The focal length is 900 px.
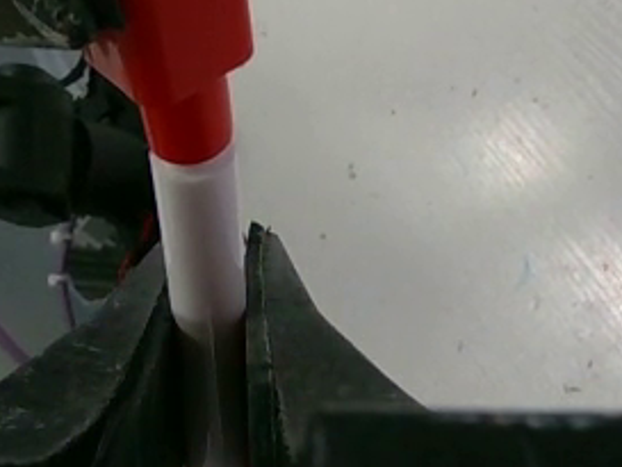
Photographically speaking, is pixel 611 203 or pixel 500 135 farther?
pixel 500 135

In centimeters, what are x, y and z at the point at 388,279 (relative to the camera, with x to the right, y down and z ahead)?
(4.0, 2.3, 48.0)

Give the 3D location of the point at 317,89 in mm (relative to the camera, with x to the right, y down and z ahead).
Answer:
(4, -85, 524)

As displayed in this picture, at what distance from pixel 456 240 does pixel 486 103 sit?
0.070m

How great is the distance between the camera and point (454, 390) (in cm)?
45.0

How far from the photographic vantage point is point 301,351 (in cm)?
9.3

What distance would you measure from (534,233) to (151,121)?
1.184ft

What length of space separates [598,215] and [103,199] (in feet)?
1.008

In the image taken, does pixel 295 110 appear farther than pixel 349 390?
Yes

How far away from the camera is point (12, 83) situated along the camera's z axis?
0.504 metres

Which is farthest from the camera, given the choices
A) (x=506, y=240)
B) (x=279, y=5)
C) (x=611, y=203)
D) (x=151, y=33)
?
(x=279, y=5)

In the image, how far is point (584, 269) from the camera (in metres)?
0.411

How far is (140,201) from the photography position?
59.1 cm

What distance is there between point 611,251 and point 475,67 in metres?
0.116

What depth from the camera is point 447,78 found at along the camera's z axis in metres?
0.466

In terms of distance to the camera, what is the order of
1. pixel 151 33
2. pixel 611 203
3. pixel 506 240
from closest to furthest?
pixel 151 33, pixel 611 203, pixel 506 240

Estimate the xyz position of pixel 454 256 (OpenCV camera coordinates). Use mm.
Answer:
(71, 10, 456)

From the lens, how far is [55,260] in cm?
68.0

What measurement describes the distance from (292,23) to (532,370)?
250mm

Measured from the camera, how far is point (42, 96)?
1.683 feet

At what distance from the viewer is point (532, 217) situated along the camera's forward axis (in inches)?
16.93

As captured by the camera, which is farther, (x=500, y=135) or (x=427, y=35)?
(x=427, y=35)

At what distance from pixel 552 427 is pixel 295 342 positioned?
2.38 inches
